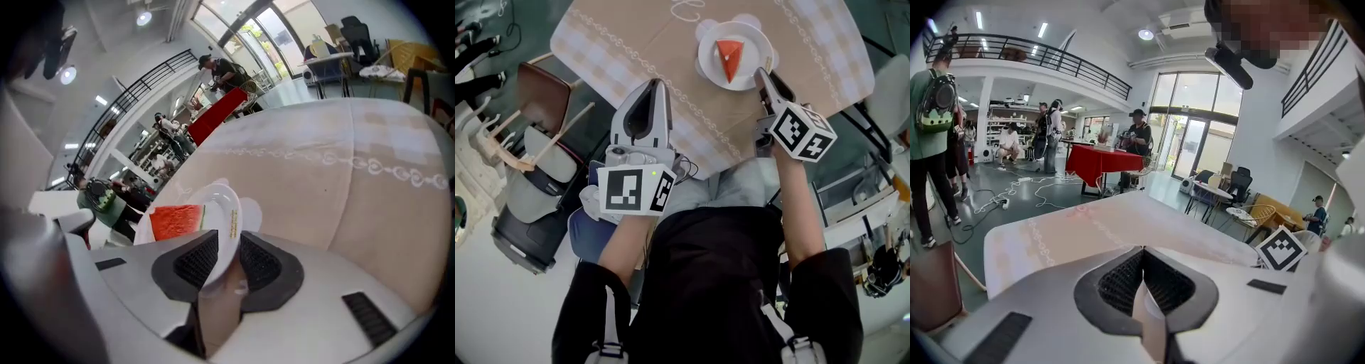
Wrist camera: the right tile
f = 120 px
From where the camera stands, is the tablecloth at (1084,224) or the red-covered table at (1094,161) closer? tablecloth
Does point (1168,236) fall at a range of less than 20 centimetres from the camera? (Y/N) N.
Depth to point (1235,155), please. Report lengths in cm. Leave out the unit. 291.9
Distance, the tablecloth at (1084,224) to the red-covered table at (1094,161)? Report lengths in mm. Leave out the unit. 974
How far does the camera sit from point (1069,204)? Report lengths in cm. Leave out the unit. 140.9
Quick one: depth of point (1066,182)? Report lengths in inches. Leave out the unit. 79.8
